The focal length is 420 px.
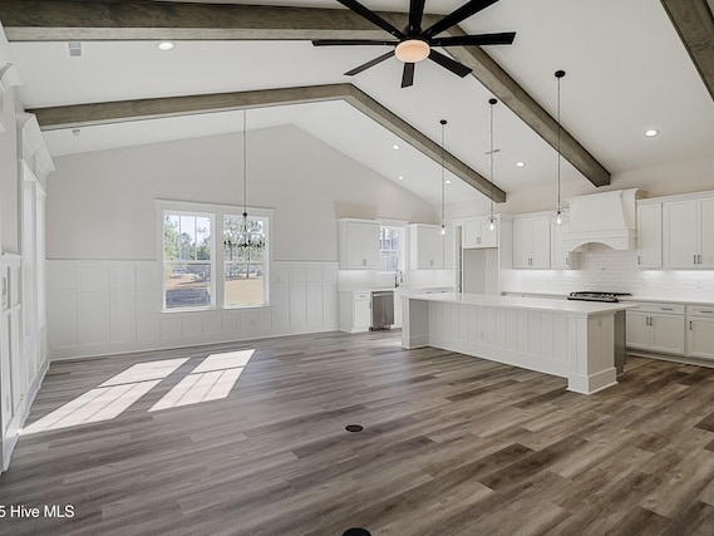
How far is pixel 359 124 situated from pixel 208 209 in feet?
10.1

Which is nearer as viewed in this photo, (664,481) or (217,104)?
(664,481)

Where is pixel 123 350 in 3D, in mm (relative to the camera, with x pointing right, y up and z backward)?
(-3590, -1275, -6558)

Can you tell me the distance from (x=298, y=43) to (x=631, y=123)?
4490 mm

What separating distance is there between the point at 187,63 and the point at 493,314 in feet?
15.6

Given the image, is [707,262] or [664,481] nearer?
[664,481]

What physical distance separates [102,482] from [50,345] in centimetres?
426

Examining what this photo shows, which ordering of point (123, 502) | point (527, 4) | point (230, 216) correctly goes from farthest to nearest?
point (230, 216) → point (527, 4) → point (123, 502)

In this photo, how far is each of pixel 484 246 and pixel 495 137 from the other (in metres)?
2.57

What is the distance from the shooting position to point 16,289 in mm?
3587

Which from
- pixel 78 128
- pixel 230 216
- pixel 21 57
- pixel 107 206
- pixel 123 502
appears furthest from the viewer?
pixel 230 216

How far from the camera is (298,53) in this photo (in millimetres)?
4843

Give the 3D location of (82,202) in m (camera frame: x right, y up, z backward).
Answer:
(-4.04, 0.96, -6.27)

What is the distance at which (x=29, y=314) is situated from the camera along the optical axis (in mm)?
4542

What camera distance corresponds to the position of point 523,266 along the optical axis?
27.0 feet

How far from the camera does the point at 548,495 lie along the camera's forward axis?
248 cm

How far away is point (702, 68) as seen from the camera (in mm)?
4236

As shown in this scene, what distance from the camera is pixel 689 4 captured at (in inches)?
141

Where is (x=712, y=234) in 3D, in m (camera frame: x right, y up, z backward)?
(4.79, 0.46, -5.66)

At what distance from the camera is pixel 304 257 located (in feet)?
27.5

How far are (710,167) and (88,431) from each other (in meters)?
8.15

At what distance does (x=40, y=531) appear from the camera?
2227 millimetres
